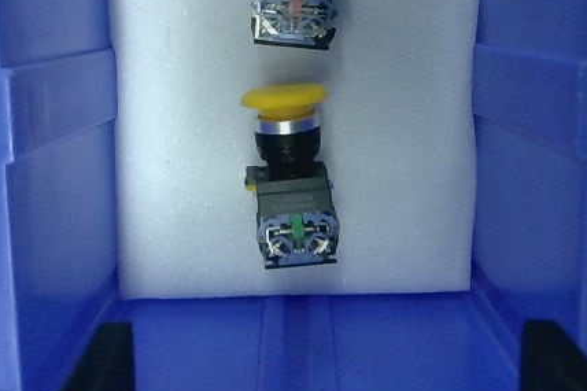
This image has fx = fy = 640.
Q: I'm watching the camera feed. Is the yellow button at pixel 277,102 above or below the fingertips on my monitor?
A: In the photo, the yellow button at pixel 277,102 is above the fingertips.
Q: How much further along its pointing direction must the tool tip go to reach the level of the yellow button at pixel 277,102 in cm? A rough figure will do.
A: 12 centimetres along the approach axis.
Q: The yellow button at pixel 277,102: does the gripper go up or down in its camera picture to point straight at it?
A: Should be up.
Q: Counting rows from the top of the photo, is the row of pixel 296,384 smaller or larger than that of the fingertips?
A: The row number is larger for pixel 296,384.
